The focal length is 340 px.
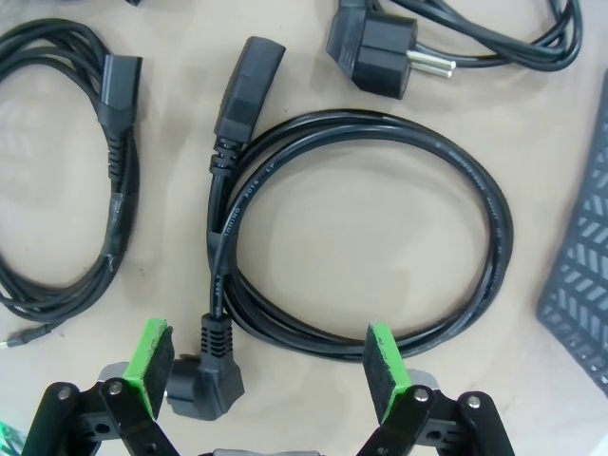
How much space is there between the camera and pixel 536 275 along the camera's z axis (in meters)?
0.19

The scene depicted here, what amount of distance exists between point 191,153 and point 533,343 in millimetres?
259

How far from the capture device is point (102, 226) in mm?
163

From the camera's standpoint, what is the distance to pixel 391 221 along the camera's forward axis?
0.17 m

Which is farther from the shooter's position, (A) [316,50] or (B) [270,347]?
(B) [270,347]

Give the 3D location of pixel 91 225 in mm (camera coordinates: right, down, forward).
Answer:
(-114, -6, 162)

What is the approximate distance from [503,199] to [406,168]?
57 millimetres

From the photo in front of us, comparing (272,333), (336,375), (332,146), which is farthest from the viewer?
(336,375)

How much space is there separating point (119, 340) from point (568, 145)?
303 millimetres

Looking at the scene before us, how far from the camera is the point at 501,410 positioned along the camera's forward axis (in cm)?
23.0

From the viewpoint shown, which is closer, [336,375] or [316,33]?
[316,33]

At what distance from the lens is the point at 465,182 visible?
0.553 ft

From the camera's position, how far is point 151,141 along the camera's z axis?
152 millimetres

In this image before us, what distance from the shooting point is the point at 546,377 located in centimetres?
22.5

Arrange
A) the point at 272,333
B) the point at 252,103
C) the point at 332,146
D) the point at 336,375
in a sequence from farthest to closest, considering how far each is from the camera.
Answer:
1. the point at 336,375
2. the point at 272,333
3. the point at 332,146
4. the point at 252,103

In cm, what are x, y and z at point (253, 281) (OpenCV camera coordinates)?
(-2.6, 2.3, 17.8)

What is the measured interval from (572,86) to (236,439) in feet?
1.07

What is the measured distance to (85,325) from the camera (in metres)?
0.18

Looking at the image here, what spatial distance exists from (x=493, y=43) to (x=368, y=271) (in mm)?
129

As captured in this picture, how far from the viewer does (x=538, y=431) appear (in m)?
0.25

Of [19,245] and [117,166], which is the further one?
[19,245]

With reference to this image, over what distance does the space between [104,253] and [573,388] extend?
392 millimetres

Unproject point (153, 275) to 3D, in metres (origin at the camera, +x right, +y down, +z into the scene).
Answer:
(-0.080, 0.020, 0.173)
